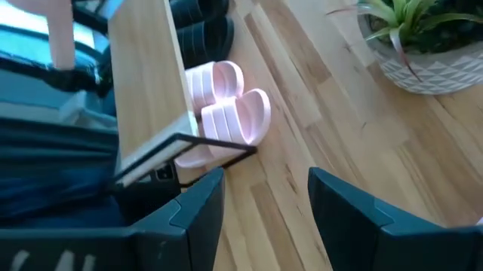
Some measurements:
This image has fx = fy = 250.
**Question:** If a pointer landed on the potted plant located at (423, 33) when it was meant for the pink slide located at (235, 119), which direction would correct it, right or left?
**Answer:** left

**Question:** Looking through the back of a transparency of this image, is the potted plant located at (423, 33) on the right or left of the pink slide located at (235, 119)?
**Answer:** left

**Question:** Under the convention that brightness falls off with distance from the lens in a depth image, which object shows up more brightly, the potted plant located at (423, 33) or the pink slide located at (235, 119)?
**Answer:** the potted plant

